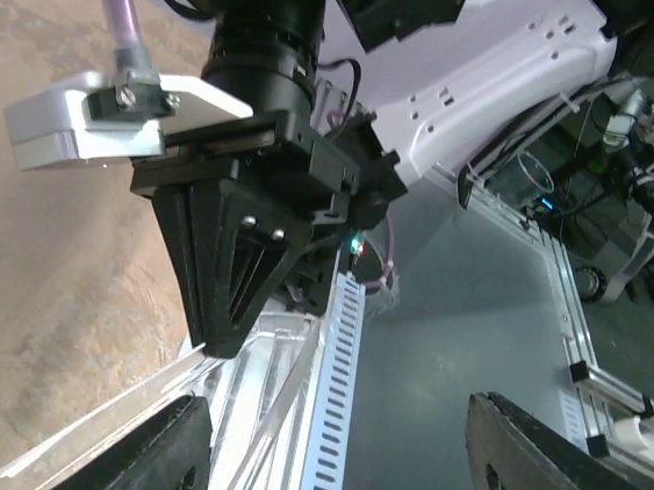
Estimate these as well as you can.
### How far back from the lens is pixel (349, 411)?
about 42.0 centimetres

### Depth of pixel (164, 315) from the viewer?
about 37.2 centimetres

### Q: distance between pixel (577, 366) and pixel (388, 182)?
about 49.1 centimetres

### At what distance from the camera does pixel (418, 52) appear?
about 68.5 centimetres

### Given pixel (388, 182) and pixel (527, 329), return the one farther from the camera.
pixel (527, 329)

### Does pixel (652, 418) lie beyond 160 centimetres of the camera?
no

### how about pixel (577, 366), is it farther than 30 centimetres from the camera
yes

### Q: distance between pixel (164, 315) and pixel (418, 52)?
about 54.0 centimetres

